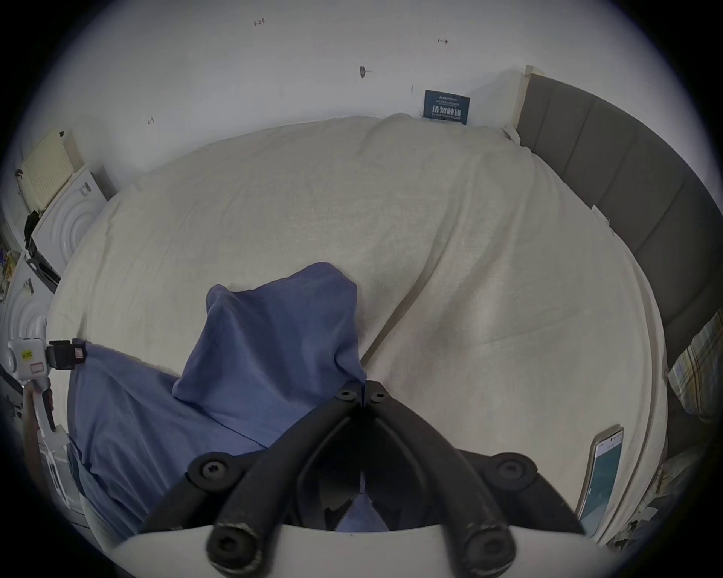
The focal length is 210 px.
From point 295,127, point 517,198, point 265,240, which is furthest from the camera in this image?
point 295,127

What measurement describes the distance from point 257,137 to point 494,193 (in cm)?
66.8

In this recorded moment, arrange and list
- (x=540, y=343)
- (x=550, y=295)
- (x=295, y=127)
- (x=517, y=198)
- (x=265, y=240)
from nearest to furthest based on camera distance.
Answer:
(x=540, y=343), (x=550, y=295), (x=265, y=240), (x=517, y=198), (x=295, y=127)

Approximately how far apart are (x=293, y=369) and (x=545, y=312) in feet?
0.81

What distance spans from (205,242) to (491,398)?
1.237ft

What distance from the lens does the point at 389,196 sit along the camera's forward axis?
0.890ft

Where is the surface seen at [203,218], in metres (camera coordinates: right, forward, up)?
(-0.263, 0.280, 0.117)

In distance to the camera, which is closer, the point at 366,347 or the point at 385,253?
the point at 366,347

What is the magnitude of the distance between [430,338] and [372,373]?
0.178ft

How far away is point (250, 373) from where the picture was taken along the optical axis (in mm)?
152

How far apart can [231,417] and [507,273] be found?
29.9 cm

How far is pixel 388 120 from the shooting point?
525 millimetres

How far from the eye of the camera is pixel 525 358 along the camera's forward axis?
5.89 inches

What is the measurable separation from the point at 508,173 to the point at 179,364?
1.918ft

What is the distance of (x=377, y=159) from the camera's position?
34.3 cm

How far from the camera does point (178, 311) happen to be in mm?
191

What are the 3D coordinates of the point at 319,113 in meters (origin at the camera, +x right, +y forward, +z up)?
(-0.155, 0.608, 0.650)

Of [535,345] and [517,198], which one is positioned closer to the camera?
[535,345]

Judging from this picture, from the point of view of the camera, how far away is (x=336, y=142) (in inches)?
16.27

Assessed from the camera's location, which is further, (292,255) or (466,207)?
(466,207)

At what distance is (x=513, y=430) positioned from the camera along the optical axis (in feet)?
0.40

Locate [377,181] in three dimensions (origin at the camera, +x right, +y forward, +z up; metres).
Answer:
(0.025, 0.295, 0.162)

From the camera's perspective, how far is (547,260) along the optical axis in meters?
0.20
